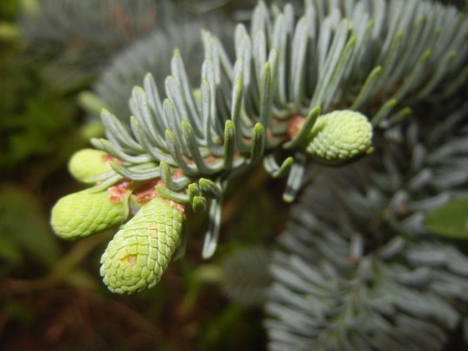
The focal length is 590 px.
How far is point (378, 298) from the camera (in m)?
0.138
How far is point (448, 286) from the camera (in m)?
0.136
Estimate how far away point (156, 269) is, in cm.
9.4
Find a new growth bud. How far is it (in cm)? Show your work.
Position in the image: (86, 214)
Opposite edges: (51, 221), (123, 206)
Apparent size = sqrt((123 - 51)^2 + (221 - 206)^2) = 74 px
Real size ≈ 1.3 cm
Depth = focal length * real size / apparent size = 590 * 1.3 / 74 = 10.4 cm
